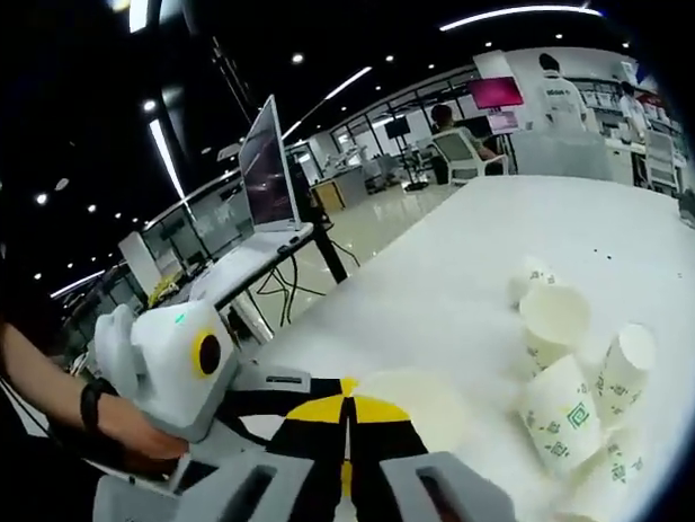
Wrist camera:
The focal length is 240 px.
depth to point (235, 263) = 43 centimetres
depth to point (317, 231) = 54 centimetres
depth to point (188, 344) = 9 centimetres
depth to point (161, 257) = 408 centimetres
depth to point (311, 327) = 42 centimetres
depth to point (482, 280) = 34 centimetres
